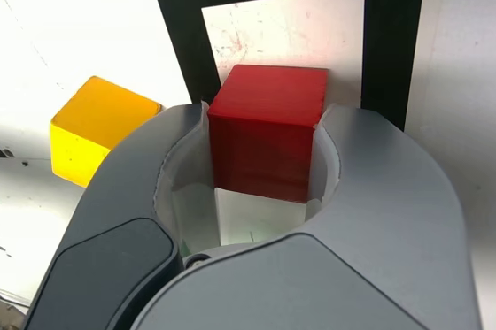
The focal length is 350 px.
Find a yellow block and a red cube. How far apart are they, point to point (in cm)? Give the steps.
Yellow block: at (104, 111), depth ≈ 16.9 cm
Red cube: at (266, 110), depth ≈ 11.9 cm
Offset in the image plane ≈ 7.1 cm
Depth offset = 16.9 - 11.9 = 5.0 cm
Straight-line distance = √(offset in the image plane² + depth offset²) = √(7.1² + 5.0²) = 8.7 cm
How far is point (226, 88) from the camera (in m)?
0.13
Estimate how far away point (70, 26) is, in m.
0.17
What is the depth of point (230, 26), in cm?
14.3
